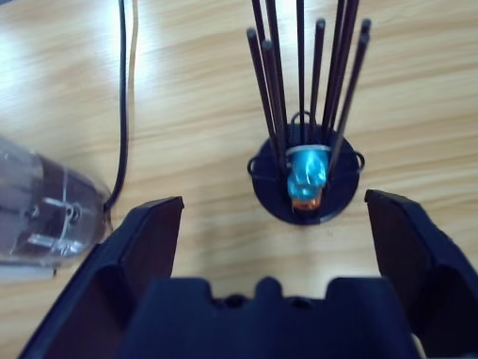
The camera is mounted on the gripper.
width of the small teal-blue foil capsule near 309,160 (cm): 2.8
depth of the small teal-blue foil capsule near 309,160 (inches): 7.9
